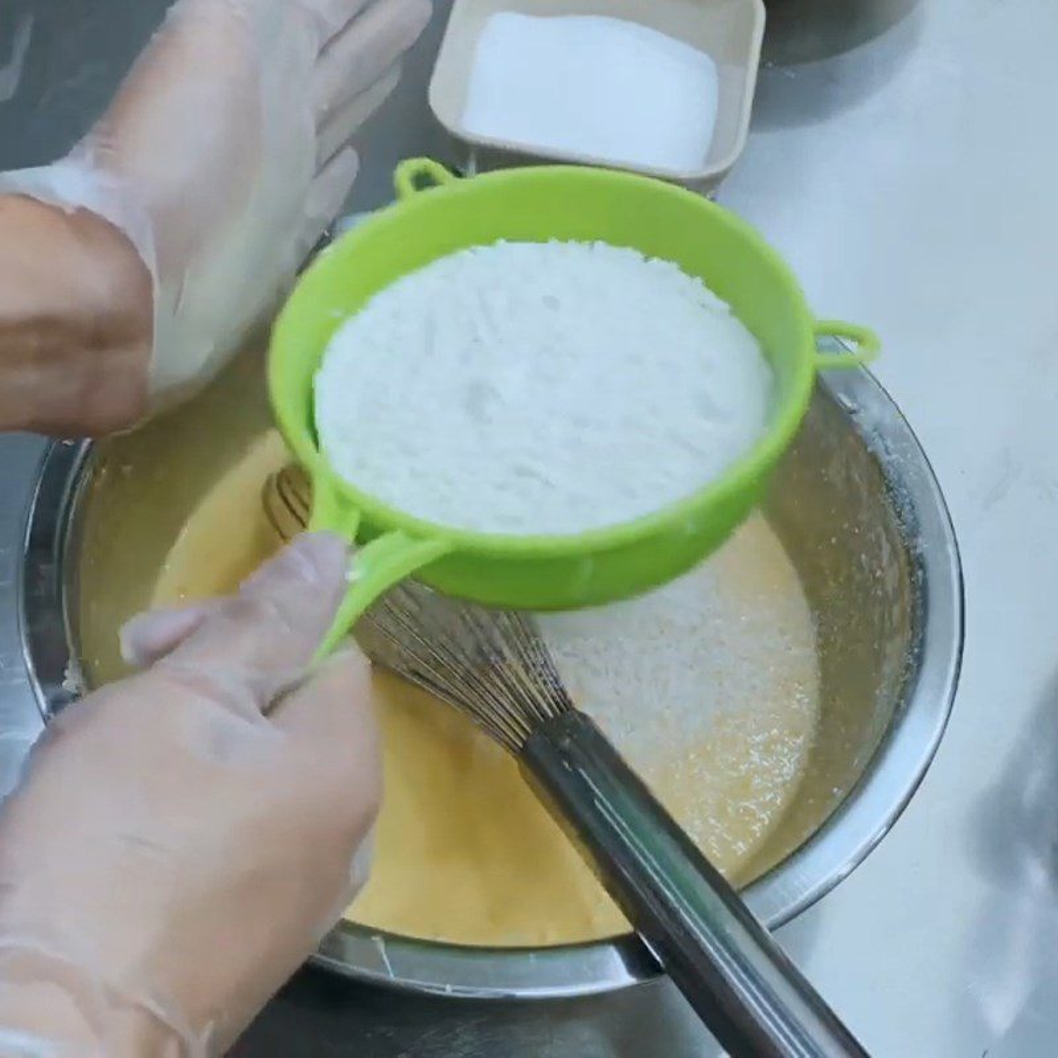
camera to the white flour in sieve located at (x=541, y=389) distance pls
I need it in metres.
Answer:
0.651 m
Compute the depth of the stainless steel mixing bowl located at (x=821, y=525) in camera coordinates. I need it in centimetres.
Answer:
74.3 cm
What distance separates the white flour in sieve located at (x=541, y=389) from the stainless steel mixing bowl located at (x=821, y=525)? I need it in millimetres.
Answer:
149 mm
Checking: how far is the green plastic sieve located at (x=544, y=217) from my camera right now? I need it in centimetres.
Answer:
69.4 cm
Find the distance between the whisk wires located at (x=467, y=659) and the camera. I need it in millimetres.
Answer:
692 mm
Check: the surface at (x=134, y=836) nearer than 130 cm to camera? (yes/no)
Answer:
yes
